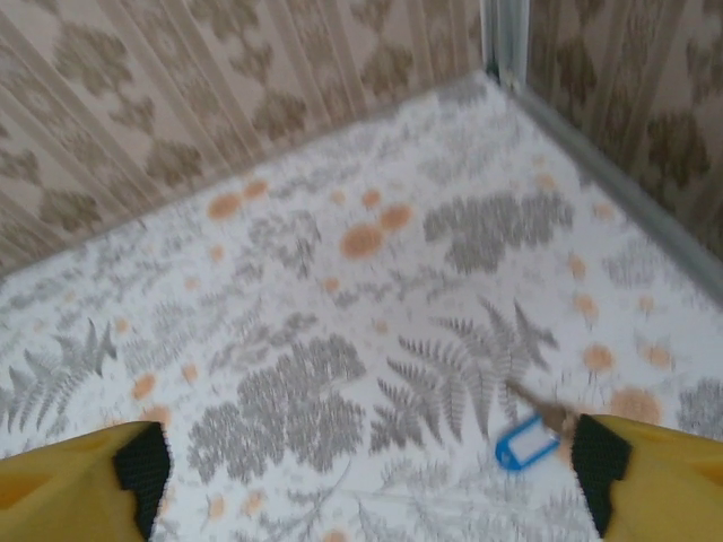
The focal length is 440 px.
how long the blue tag is? Roughly is fine.
roughly 41 mm

